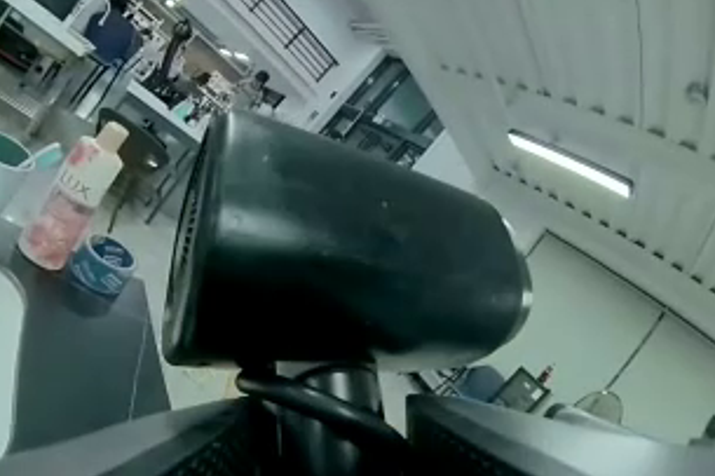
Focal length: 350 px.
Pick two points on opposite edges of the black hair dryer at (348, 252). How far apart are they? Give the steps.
Real span ≈ 6.5 cm
Edges: (345, 360), (352, 149)
Span in pixels = √((352 - 345)² + (360 - 149)²) = 211 px
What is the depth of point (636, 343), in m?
3.035
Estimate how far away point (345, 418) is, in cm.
9.5
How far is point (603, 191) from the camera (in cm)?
301.7
